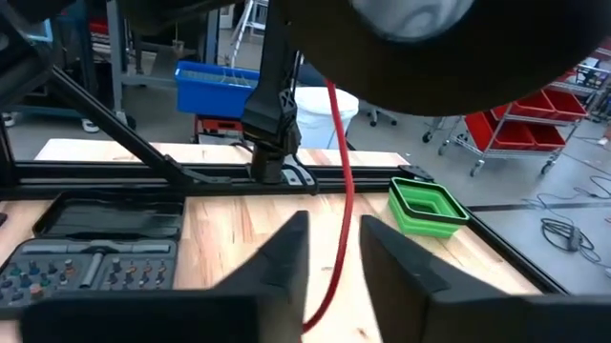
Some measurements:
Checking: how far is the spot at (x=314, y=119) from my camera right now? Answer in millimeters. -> 1635 millimeters
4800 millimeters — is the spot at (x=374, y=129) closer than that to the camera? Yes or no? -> Yes
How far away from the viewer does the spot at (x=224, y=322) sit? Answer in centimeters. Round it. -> 4 centimeters
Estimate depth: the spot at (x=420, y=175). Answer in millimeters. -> 676 millimeters
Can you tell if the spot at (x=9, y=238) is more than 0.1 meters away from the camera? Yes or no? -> Yes
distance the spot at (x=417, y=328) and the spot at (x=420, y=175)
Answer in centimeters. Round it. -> 65 centimeters
